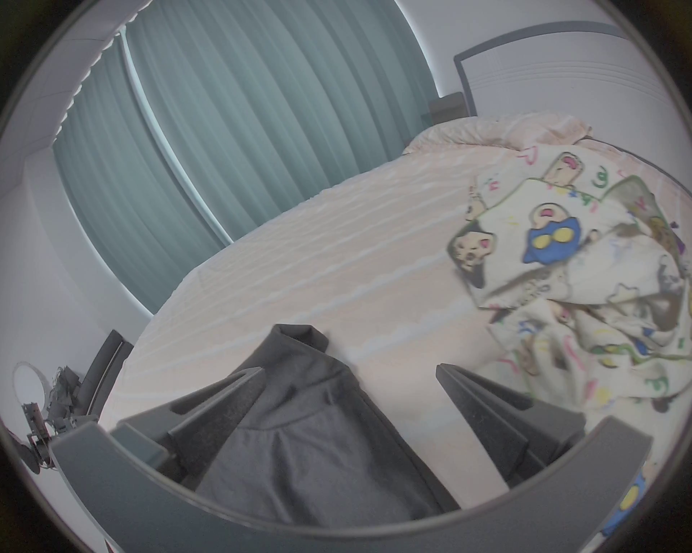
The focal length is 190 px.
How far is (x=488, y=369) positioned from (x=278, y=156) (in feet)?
4.359

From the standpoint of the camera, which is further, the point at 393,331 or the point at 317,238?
the point at 317,238

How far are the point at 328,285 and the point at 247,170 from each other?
120.4 centimetres

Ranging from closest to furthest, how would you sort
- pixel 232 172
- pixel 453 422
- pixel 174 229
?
pixel 453 422
pixel 232 172
pixel 174 229

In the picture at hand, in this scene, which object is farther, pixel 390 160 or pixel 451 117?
pixel 390 160

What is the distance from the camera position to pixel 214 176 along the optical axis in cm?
99.9

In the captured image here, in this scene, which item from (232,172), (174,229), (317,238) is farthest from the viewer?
(174,229)

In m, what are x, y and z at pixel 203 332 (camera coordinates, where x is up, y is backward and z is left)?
(-0.116, -0.320, 0.293)

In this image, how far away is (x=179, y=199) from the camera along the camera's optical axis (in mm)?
1021

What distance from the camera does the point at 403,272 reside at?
0.709 feet

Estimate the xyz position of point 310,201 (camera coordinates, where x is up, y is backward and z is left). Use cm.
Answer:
(34.6, -81.6, 15.9)

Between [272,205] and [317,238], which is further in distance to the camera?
[272,205]

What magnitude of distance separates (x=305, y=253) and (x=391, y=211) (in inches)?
7.67

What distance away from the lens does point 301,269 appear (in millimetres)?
335

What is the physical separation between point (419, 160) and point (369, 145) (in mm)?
622

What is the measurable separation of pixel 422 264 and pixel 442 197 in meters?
0.189

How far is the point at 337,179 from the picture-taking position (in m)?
1.153

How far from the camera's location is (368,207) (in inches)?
17.02

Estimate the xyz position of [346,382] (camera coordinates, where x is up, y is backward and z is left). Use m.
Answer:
(-0.080, -0.130, -0.001)

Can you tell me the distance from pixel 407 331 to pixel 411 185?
40.2cm

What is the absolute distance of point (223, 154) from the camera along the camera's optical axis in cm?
93.7

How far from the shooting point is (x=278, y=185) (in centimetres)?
111.8

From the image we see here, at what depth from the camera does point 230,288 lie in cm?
42.7
